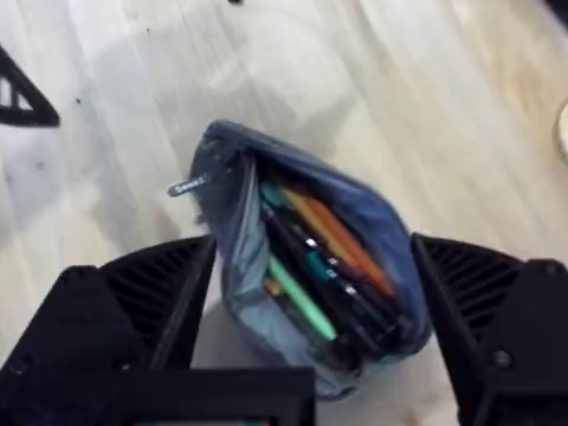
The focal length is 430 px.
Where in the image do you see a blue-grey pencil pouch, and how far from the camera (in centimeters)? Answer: (303, 277), 32.6 cm
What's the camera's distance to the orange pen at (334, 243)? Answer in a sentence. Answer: As far as I can tell, the orange pen at (334, 243) is 32.6 cm from the camera.
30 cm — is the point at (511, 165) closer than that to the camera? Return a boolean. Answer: false
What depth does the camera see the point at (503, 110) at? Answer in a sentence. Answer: The range from the camera to the point at (503, 110) is 40.8 cm.
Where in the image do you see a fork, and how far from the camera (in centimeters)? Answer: This image doesn't seem to have a fork in it.
